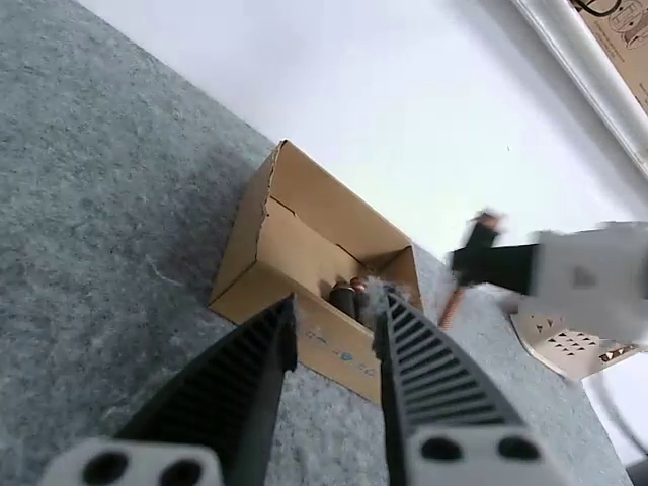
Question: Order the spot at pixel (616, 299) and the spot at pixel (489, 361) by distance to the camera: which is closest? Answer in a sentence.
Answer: Between the spot at pixel (616, 299) and the spot at pixel (489, 361), the one more in the foreground is the spot at pixel (616, 299).

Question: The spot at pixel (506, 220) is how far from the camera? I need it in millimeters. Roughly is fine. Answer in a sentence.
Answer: The spot at pixel (506, 220) sits 573 mm from the camera.

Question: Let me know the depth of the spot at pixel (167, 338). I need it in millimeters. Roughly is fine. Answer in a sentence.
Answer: The distance between the lens and the spot at pixel (167, 338) is 236 mm.

